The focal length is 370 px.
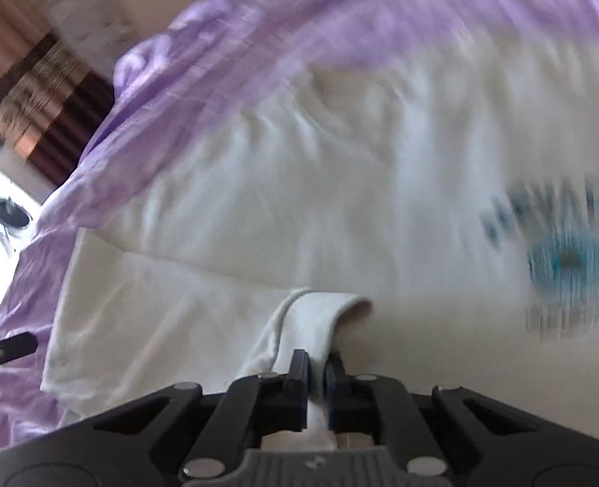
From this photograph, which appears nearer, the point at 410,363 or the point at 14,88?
the point at 410,363

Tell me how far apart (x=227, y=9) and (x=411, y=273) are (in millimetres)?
695

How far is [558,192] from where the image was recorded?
0.613 ft

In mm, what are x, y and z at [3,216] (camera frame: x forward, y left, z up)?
(1747, 1762, 196)

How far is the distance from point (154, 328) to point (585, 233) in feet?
0.93

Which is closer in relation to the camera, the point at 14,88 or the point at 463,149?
the point at 463,149

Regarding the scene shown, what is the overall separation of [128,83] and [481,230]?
732 mm

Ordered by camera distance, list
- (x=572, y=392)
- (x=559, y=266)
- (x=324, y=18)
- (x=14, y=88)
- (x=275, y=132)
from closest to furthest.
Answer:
1. (x=572, y=392)
2. (x=559, y=266)
3. (x=275, y=132)
4. (x=324, y=18)
5. (x=14, y=88)

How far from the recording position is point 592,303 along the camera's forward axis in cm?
14.6

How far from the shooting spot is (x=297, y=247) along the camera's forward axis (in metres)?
0.26

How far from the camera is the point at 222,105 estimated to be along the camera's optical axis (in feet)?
1.38

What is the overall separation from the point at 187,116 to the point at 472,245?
1.209 feet

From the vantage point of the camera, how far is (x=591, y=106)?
197 mm

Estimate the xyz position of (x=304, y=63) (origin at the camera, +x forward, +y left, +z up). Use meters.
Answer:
(0.392, -0.004, 0.202)

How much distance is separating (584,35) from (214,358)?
0.39 m

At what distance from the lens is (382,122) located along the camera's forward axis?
0.952ft

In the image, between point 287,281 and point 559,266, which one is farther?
point 287,281

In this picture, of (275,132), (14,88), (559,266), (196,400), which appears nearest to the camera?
(196,400)

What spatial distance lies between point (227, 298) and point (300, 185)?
0.10 meters

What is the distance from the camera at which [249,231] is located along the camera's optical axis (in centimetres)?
28.6

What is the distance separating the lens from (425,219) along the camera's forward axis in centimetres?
22.6

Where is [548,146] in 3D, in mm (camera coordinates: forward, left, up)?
(203, -161, 66)

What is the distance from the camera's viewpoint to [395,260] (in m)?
0.22
